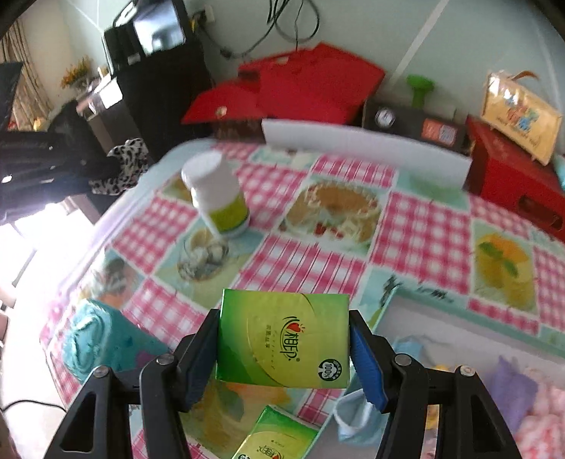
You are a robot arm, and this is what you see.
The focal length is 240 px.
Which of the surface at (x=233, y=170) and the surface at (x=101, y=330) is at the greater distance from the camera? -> the surface at (x=233, y=170)
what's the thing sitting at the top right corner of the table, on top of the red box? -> a small tan bag-like item with a handle
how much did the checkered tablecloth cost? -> Can't tell its cost from the photo.
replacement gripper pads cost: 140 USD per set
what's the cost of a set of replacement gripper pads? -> 140 USD
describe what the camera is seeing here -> A black gripper is at a table with a red-checked, fruit-patterned tablecloth, holding a green packet near a bin of assorted items, with red and black objects along the back edge.
